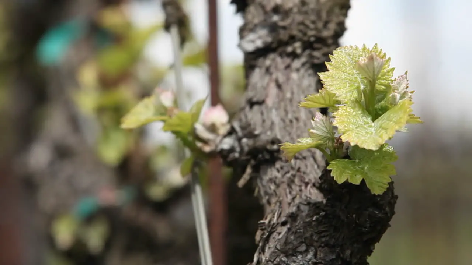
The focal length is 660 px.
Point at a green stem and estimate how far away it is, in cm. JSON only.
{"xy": [370, 98], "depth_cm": 32.1}
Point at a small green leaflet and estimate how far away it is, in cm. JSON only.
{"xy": [368, 129], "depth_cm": 31.4}
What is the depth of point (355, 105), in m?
0.32
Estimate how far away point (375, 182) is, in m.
0.32
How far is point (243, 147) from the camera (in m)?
0.42
